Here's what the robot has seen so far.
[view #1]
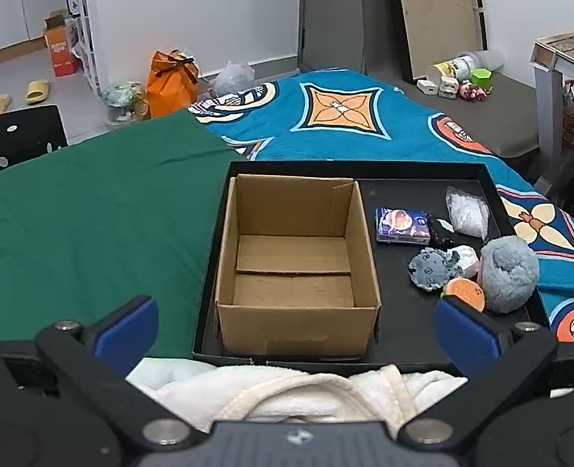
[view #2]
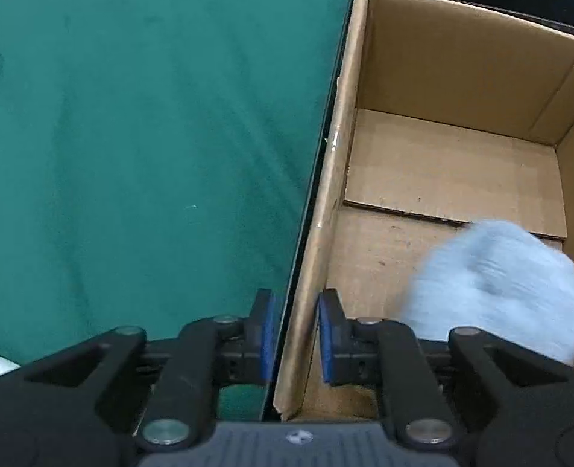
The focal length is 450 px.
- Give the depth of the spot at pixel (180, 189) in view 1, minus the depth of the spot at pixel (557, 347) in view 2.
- 0.495 m
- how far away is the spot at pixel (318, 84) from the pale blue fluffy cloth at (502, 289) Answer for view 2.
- roughly 0.185 m
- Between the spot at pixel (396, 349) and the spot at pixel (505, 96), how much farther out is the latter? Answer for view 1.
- roughly 0.484 m
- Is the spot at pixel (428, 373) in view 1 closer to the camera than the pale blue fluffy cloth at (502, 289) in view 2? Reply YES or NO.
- NO
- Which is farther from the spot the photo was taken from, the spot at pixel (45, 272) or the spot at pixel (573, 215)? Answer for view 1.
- the spot at pixel (573, 215)
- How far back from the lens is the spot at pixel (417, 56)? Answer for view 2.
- roughly 0.205 m
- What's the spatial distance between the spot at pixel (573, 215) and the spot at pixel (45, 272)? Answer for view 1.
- roughly 0.978 m
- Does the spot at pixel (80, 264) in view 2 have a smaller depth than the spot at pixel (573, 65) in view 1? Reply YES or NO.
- YES
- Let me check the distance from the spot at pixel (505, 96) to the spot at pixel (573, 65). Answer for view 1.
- roughly 0.433 m
